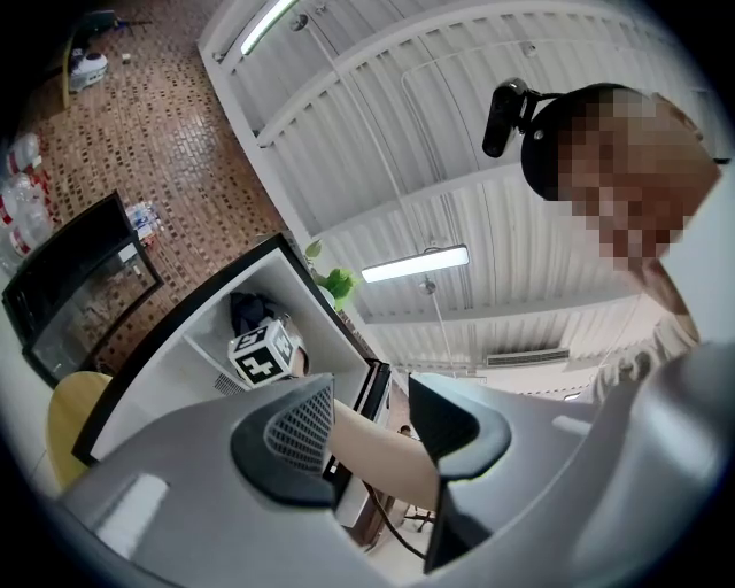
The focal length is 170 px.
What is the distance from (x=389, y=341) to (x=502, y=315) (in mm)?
2157

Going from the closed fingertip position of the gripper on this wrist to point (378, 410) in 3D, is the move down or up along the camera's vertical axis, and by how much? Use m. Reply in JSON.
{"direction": "down", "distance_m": 0.244}

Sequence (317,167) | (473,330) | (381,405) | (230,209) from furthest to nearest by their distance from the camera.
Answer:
(473,330) → (317,167) → (230,209) → (381,405)

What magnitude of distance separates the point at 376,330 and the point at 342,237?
6.071ft

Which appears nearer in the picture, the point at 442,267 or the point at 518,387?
the point at 442,267

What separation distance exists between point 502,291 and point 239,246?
309.5cm

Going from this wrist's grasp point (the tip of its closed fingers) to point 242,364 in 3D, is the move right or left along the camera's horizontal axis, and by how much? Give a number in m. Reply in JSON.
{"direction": "left", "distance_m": 0.187}

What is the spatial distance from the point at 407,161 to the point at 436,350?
3.144 meters

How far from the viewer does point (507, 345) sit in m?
2.434

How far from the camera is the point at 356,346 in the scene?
1.404ft

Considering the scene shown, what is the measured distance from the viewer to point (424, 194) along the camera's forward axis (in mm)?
1477

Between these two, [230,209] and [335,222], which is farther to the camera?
[335,222]

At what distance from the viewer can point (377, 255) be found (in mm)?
2311

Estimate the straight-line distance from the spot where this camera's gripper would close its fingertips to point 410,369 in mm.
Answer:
4041

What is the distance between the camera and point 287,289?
34.0 centimetres

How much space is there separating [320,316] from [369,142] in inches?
74.48

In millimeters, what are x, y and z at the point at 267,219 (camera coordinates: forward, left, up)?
(1751, 1197, 814)

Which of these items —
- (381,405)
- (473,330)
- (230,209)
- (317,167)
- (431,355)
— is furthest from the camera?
(431,355)

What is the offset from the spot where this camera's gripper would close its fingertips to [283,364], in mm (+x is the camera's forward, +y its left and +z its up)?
(118, 137, -56)

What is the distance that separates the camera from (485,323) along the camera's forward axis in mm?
2327

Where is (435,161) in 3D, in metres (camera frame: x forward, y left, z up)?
(1.361, -0.612, 1.219)

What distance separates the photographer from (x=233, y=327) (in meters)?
0.341

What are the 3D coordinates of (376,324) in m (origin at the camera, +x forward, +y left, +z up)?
(2.981, -0.093, -0.595)

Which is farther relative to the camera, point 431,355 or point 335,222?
point 431,355

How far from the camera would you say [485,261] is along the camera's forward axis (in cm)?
180.5

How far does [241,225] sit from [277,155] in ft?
3.774

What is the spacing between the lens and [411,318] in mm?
2730
